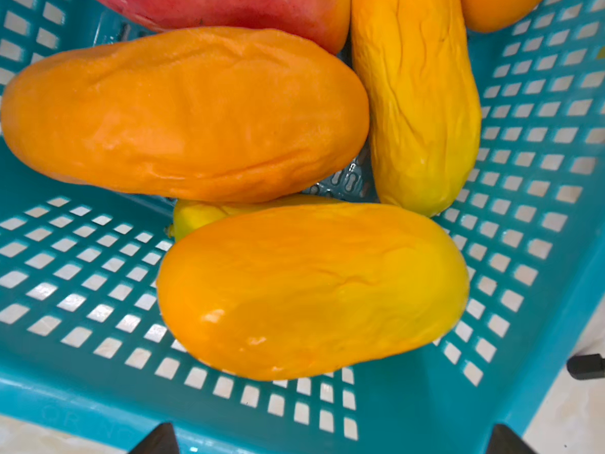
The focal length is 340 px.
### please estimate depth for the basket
Around 4.4 inches

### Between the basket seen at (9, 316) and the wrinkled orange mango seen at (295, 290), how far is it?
Around 3.7 inches

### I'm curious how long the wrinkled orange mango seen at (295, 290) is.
Around 4.0 inches

